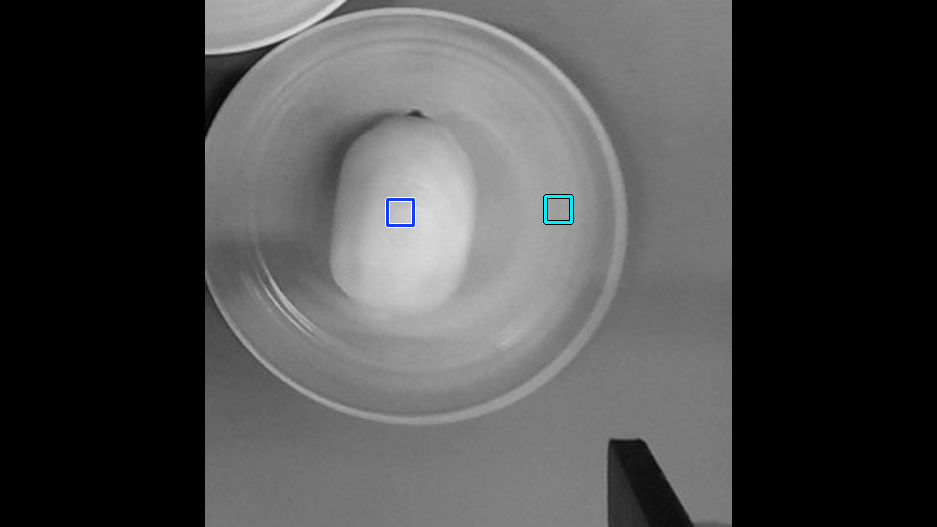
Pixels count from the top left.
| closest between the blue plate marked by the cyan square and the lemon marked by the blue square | the lemon |
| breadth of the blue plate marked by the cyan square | 19.5 cm |
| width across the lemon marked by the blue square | 5.7 cm |
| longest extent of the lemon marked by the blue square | 8.4 cm |
